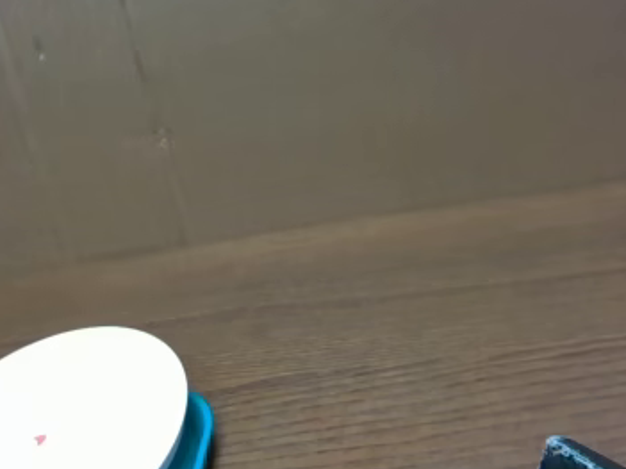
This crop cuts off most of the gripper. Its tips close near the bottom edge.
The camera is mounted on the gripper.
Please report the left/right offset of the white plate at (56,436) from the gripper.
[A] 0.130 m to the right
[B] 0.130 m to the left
B
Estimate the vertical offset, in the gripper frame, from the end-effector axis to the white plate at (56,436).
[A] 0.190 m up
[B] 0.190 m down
B
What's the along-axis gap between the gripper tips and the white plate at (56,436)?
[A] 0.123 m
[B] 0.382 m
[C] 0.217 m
C
